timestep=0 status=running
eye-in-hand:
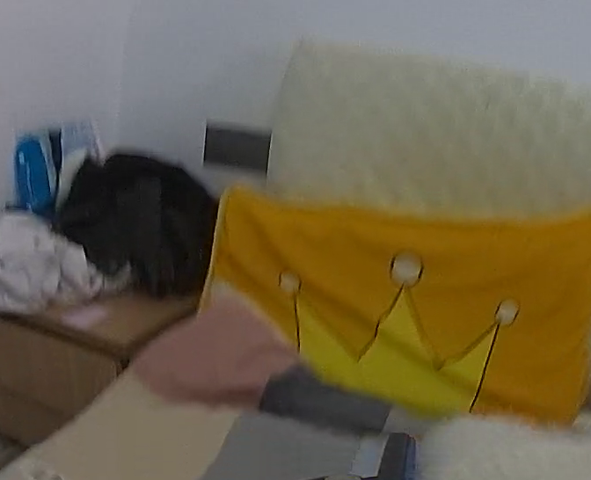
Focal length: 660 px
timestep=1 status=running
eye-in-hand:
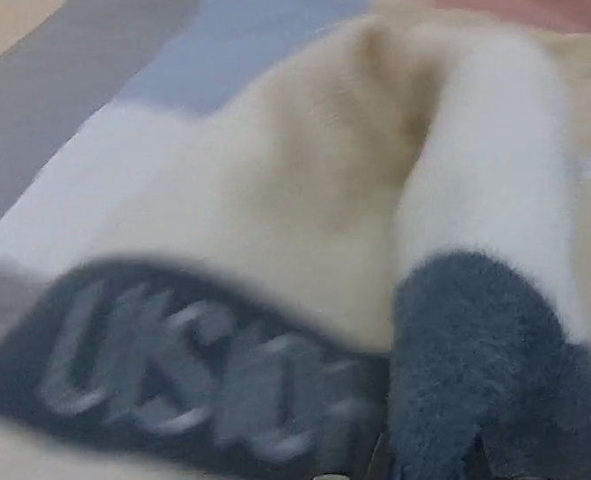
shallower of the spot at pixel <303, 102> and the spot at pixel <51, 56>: The spot at pixel <303, 102>
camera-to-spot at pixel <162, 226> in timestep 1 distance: 29.0 cm
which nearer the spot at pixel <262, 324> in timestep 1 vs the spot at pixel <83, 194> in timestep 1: The spot at pixel <262, 324> in timestep 1
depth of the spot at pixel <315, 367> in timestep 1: 26.4 cm
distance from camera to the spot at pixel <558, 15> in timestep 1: 63.7 cm
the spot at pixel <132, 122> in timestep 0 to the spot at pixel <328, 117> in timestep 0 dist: 54.3 cm
